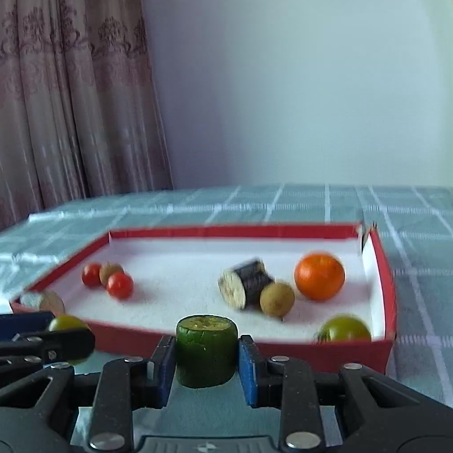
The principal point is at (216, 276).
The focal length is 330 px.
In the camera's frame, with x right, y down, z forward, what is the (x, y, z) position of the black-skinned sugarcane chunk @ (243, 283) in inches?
(1.2, 0.6, 10.5)
